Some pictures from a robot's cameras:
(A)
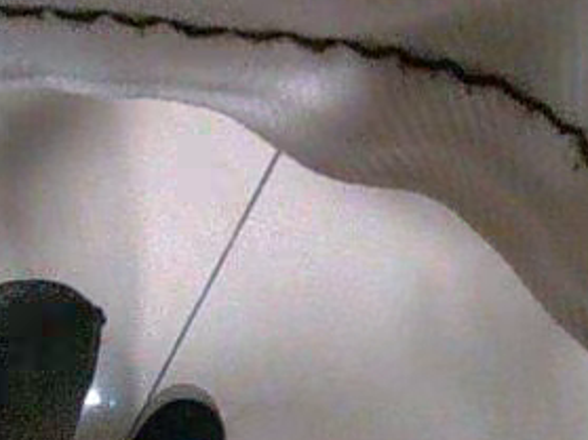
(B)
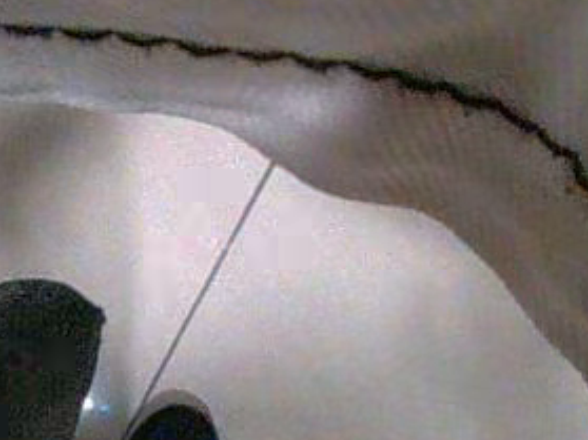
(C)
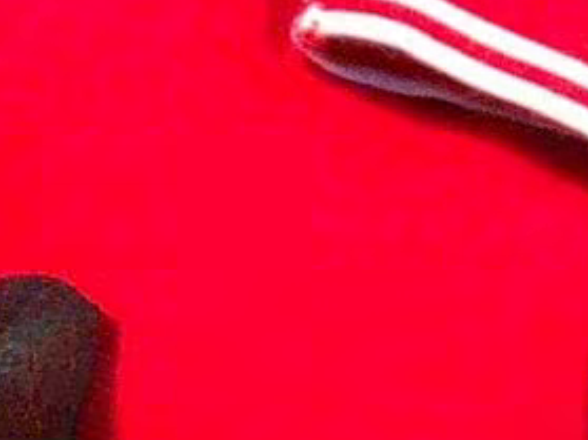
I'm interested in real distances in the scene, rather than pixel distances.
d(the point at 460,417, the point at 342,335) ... 1.8 centimetres.
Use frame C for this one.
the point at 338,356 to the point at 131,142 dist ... 4.5 centimetres.
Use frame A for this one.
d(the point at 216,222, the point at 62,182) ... 11.9 centimetres.
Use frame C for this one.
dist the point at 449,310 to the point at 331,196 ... 2.3 centimetres.
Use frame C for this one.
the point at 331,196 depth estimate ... 12.0 centimetres.
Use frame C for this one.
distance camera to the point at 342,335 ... 10.8 centimetres.
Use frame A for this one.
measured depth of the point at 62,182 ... 63.7 centimetres.
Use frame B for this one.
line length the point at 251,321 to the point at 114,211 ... 13.0 centimetres.
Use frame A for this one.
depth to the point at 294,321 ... 62.7 centimetres.
